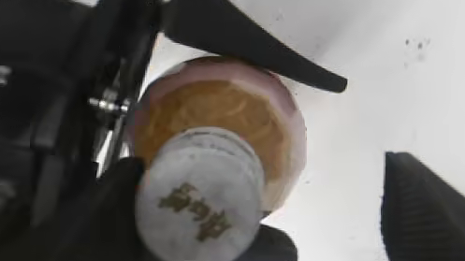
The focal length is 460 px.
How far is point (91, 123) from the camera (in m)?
0.132
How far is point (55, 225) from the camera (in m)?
0.084
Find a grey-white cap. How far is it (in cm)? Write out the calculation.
Pixel: (199, 215)
Opposite edges: (136, 193), (261, 204)
Span in pixels = sqrt((261 - 136)^2 + (204 - 193)^2) = 125 px
Actual span: about 2.6 cm
Depth = focal length * actual span / span in pixels = 460 * 2.6 / 125 = 9.6 cm
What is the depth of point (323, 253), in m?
0.331
